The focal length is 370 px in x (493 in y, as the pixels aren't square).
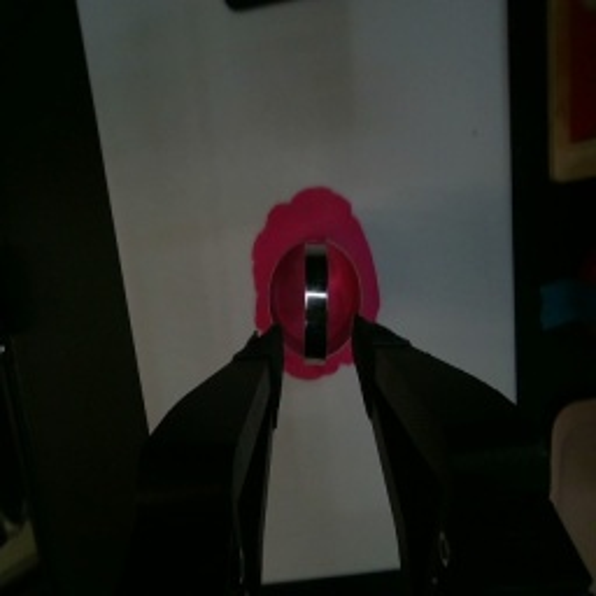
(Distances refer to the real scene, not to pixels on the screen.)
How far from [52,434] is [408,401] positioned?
0.298 m

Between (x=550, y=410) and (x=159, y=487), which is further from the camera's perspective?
(x=550, y=410)

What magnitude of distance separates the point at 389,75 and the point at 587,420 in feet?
0.769

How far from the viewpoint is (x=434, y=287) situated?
25.1cm

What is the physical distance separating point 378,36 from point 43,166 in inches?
9.27

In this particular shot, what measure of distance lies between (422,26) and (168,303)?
0.218 meters

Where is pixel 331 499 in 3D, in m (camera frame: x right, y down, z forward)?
(0.027, 0.117, 0.283)

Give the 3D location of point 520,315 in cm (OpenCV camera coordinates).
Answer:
(15.6, 0.9, 25.3)

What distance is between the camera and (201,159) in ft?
0.806

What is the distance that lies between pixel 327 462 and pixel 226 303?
0.386ft

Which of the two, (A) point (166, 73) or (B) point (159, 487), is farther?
(A) point (166, 73)

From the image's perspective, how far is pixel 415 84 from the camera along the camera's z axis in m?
0.231

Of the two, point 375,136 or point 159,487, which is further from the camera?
point 375,136

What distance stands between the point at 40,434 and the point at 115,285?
0.371 feet

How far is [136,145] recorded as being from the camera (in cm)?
24.6

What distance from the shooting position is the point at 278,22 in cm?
23.0

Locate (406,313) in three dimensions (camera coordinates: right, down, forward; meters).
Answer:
(0.076, 0.008, 0.255)

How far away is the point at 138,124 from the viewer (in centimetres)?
24.4

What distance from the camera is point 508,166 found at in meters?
0.236

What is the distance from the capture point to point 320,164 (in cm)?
24.2

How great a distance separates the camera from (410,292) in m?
0.252
